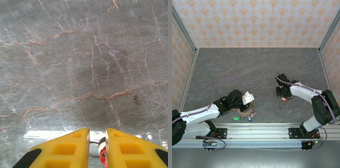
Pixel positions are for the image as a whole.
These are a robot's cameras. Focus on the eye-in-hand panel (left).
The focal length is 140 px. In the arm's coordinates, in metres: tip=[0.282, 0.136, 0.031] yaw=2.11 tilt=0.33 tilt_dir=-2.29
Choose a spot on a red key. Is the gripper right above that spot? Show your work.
Red key: at (103, 158)
Spot straight below the gripper: (100, 122)
Offset right in the image ~ 0.003 m
Offset up in the image ~ -0.031 m
Image right, in the arm's axes = (cos(yaw), sin(yaw)) = (cos(2.11), sin(2.11)) = (-0.513, 0.858)
Image up, in the arm's axes = (-sin(yaw), cos(yaw)) = (-0.858, -0.513)
Move = offset right * image right + offset up * image up = 0.003 * (-0.513, 0.858) + (-0.031) * (-0.858, -0.513) = (0.025, 0.018) m
Goal = tip + move = (0.282, 0.136) + (0.025, 0.018) = (0.307, 0.154) m
Distance to move = sqrt(0.025**2 + 0.018**2) = 0.031 m
Lined up (within 0.02 m)? 0.031 >= 0.02, so no
